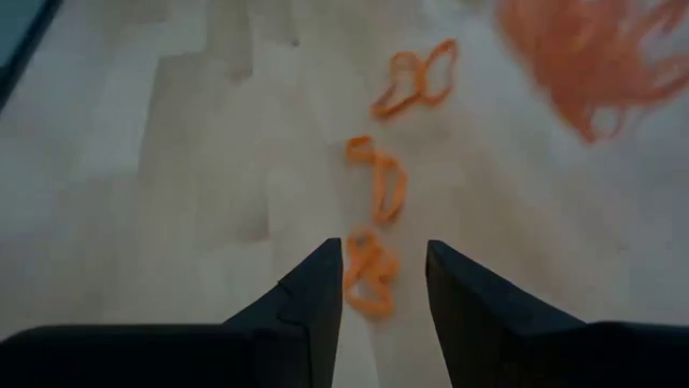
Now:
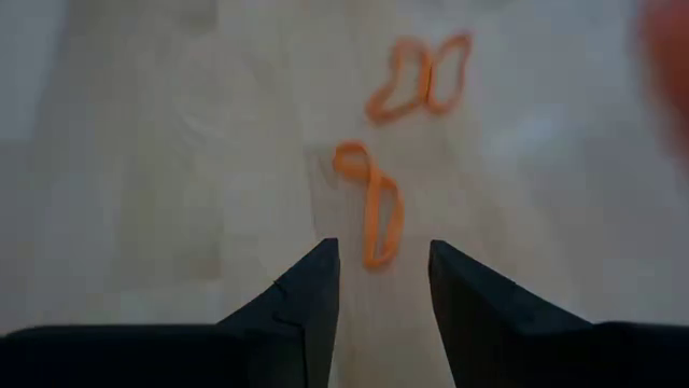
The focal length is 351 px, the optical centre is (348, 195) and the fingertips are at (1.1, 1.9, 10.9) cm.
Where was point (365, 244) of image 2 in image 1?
[374, 207]
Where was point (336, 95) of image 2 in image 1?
[346, 104]
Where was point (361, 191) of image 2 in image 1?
[369, 171]
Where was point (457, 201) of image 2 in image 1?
[450, 168]
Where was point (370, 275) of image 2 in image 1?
[382, 229]
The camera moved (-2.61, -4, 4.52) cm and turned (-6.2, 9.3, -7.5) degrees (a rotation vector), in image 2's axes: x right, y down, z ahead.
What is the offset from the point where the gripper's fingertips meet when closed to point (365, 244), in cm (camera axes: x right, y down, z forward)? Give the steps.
Match in image 1: (374, 207)
Lens distortion: small
With the camera's turn undone = (374, 207) rotated by (6.2, -9.3, 7.5) degrees = (318, 169)
Parallax in y = 169 − 244 = -75 px
Pixels from centre = 169 − 195 = -26 px
Depth = (focal length × move down − pixels from centre × move ahead) / parallax = (351 × (-4) − (-26) × 4.52) / (-75) = (-1404 − (-117.52)) / (-75) = -1286.48 / (-75) = 17.2 cm
Right of the camera = (x − centre x) × depth / focal length = (365 − 348) × 17.2 / 351 = 0.8 cm
Down from the camera = (y − centre y) × depth / focal length = (244 − 195) × 17.2 / 351 = 2.4 cm
Offset = (right, down, depth) − fingertips = (0.8, 2.4, 17.2) − (1.1, 1.9, 10.9) = (-0.3, 0.5, 6.3) cm
Between the fingers? no
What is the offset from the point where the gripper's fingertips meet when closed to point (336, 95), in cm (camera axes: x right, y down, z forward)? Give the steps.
Match in image 1: (346, 104)
Lens distortion: small
With the camera's turn undone = (346, 104) rotated by (6.2, -9.3, 7.5) degrees = (303, 58)
Parallax in y = 58 − 95 = -37 px
Pixels from centre = 58 − 195 = -137 px
Depth = (focal length × move down − pixels from centre × move ahead) / parallax = (351 × (-4) − (-137) × 4.52) / (-37) = (-1404 − (-619.24)) / (-37) = -784.76 / (-37) = 21.2 cm
Right of the camera = (x − centre x) × depth / focal length = (336 − 348) × 21.2 / 351 = -0.7 cm
Down from the camera = (y − centre y) × depth / focal length = (95 − 195) × 21.2 / 351 = -6.0 cm
Offset = (right, down, depth) − fingertips = (-0.7, -6.0, 21.2) − (1.1, 1.9, 10.9) = (-1.8, -7.9, 10.3) cm
Between the fingers? no
